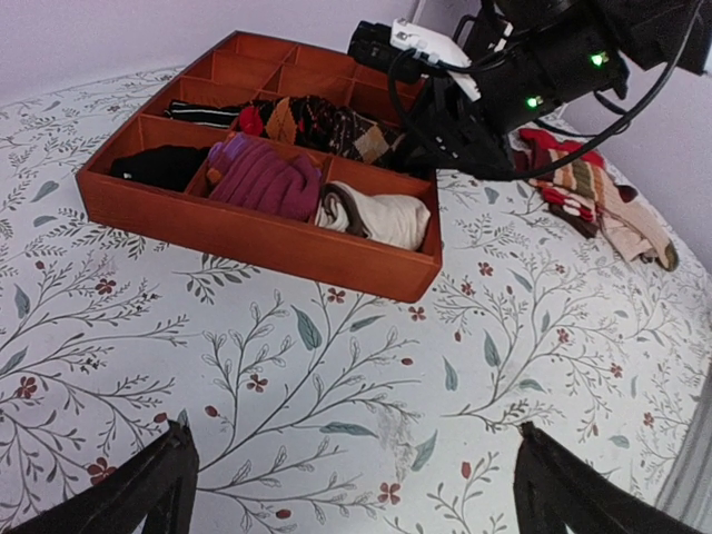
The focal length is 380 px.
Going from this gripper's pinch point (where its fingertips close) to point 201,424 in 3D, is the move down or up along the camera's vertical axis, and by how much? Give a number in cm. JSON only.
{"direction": "down", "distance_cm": 4.1}

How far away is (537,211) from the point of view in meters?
0.42

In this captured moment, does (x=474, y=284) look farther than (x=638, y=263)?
No

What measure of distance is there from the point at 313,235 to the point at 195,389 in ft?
0.40

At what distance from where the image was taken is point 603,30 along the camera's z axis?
0.590ft

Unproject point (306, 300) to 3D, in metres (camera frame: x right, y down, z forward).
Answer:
(-0.032, 0.027, 0.263)

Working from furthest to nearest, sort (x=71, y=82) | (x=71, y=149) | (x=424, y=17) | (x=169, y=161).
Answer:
(x=424, y=17), (x=71, y=82), (x=71, y=149), (x=169, y=161)

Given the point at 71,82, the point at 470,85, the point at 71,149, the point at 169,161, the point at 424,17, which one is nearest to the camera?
the point at 470,85

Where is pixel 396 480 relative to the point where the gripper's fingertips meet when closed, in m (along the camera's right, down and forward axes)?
(0.026, 0.078, 0.105)

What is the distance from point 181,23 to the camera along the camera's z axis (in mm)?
412

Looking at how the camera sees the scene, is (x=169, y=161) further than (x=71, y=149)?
No

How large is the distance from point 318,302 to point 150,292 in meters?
0.12

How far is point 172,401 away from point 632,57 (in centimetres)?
35.6

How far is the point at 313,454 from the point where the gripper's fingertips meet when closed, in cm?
12.2

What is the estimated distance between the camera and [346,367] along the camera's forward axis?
23.9 cm

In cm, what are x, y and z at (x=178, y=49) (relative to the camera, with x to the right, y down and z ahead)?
(-24.4, -29.8, 43.7)

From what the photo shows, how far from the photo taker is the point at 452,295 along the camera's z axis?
0.985ft

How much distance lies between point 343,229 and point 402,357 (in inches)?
3.80

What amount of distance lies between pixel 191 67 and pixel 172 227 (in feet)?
0.67

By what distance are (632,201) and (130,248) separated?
63.1 cm

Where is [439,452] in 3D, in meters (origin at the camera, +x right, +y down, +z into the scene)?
(0.055, 0.121, 0.216)

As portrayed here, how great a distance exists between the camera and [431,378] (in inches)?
9.78

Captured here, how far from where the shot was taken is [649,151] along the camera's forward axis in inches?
23.23

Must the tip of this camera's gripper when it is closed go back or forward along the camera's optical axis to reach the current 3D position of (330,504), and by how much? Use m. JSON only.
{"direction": "forward", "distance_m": 0.088}

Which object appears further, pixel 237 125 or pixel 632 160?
pixel 632 160

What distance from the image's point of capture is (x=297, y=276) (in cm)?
27.4

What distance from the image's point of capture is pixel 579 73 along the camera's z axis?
0.20 meters
